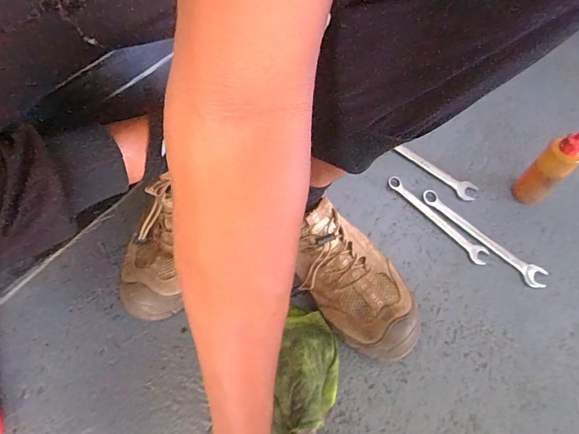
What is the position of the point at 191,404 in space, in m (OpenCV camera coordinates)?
(-0.109, 0.210, 0.431)

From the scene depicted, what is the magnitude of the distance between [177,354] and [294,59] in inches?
15.17

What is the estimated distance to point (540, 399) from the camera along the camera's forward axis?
428mm

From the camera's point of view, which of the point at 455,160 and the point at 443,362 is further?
the point at 455,160

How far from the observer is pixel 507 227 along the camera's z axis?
53.0cm

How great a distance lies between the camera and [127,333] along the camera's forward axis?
18.53 inches

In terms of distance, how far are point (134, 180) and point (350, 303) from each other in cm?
27.1

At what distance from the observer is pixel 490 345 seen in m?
0.456

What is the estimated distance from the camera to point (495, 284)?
19.48 inches

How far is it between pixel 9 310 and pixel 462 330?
0.561m

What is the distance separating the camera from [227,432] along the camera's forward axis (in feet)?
0.894

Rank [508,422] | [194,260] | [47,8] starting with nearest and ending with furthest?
[194,260]
[47,8]
[508,422]

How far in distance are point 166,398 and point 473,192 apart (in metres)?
0.500

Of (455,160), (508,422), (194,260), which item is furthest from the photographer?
(455,160)

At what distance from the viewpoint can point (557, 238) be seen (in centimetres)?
52.2

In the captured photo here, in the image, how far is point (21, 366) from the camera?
17.74 inches

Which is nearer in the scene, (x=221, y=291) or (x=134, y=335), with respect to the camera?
(x=221, y=291)

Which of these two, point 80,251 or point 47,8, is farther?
point 80,251

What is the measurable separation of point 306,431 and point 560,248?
43.1 centimetres

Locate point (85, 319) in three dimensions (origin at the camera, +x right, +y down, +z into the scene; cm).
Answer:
(-25.0, 12.6, 48.1)

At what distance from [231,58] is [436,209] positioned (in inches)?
17.54

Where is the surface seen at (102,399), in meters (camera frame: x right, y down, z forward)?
(-0.209, 0.205, 0.436)

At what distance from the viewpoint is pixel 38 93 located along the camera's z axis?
1.091 ft
